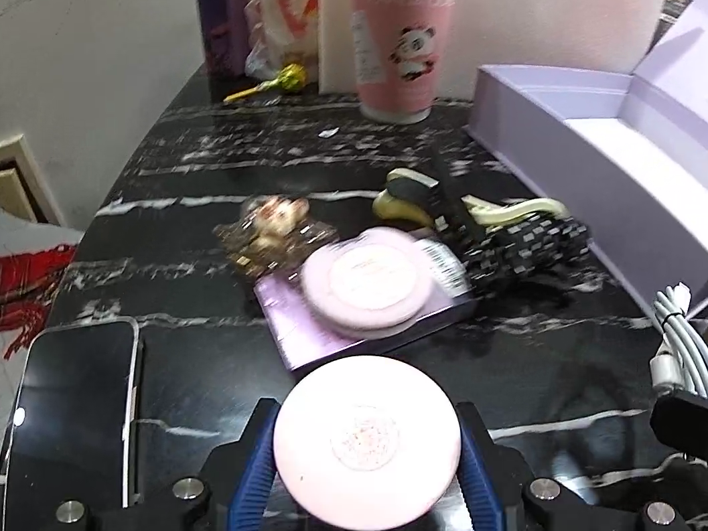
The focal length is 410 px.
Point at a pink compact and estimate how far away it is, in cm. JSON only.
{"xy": [365, 286], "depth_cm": 16.6}
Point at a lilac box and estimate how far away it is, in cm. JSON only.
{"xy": [685, 159], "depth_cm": 29.6}
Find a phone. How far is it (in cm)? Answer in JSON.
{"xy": [75, 407], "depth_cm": 14.5}
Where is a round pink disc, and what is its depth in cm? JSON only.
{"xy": [365, 431], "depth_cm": 10.2}
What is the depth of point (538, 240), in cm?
17.9
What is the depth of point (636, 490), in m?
0.136
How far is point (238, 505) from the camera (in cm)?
7.5
